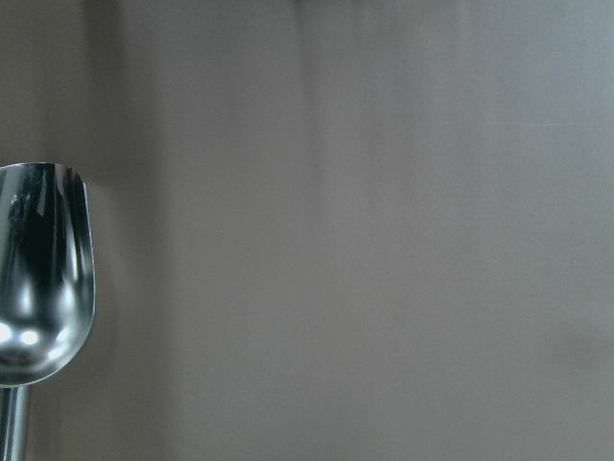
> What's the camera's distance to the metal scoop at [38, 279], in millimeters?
around 295mm
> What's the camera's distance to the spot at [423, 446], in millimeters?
around 358mm
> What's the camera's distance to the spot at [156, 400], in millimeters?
around 336mm
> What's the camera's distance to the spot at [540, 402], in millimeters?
around 365mm
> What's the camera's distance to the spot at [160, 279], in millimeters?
around 330mm
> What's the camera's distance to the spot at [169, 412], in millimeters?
around 337mm
